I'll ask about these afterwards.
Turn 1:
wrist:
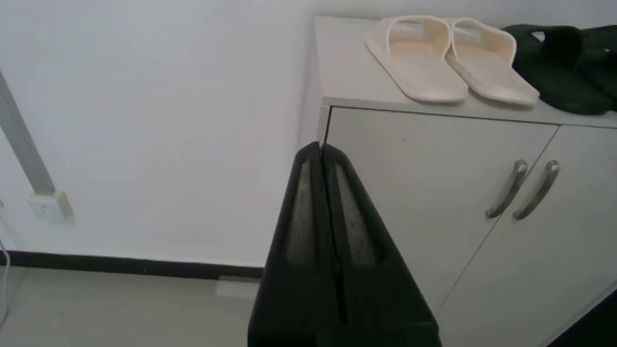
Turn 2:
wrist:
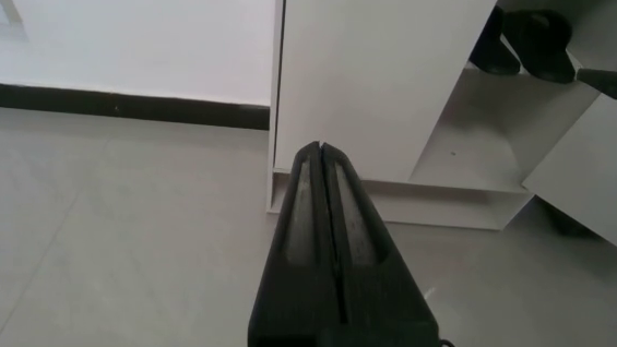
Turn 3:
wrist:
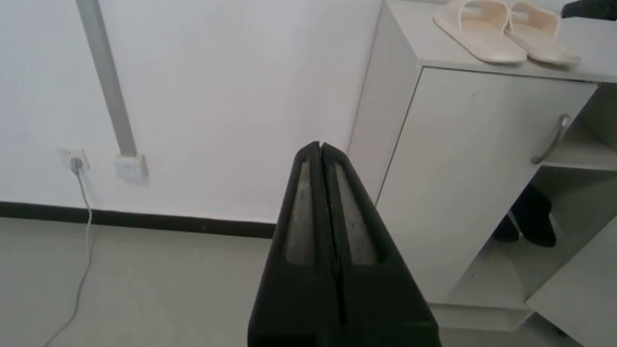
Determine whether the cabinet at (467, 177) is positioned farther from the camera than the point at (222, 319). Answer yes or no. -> no
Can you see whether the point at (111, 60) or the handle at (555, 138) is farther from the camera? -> the point at (111, 60)
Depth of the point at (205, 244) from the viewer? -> 101.6 centimeters
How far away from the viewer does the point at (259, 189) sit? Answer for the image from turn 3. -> 94.4 centimeters
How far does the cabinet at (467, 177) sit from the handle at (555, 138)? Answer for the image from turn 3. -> 12.8 centimeters
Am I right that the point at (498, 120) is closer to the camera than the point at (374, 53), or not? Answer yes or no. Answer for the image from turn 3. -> yes
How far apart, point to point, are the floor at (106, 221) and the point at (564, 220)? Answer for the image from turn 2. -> 92.1 centimeters
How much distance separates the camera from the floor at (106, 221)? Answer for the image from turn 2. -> 63.5 centimeters
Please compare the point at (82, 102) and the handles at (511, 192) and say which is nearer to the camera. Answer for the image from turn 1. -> the handles at (511, 192)
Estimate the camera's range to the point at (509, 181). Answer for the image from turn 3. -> 58.9 centimeters
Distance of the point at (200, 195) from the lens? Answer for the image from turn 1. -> 75.9 centimeters
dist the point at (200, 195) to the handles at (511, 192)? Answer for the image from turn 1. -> 58.3 centimeters
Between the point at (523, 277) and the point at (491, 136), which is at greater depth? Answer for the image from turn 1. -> the point at (523, 277)
